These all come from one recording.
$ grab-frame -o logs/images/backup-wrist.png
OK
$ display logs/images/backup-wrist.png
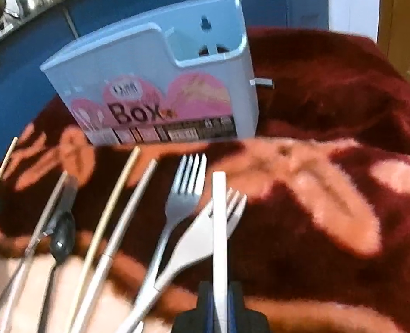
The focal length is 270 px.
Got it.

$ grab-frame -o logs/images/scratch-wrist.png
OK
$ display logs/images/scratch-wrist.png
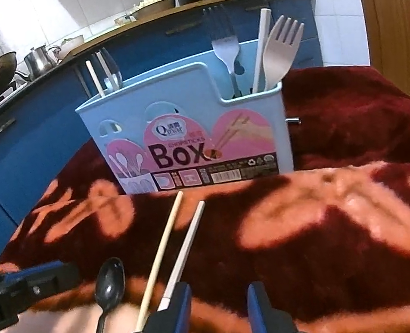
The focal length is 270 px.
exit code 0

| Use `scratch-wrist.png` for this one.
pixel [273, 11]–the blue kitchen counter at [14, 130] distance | 1089 mm |
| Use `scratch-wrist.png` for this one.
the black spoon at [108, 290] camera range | 162 mm |
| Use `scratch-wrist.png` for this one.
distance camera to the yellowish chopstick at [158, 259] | 178 mm |
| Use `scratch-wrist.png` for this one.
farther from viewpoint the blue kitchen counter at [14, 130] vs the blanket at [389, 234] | the blue kitchen counter |
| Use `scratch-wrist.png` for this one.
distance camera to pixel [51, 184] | 406 mm |
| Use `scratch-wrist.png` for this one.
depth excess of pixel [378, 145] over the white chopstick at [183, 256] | 57 mm |
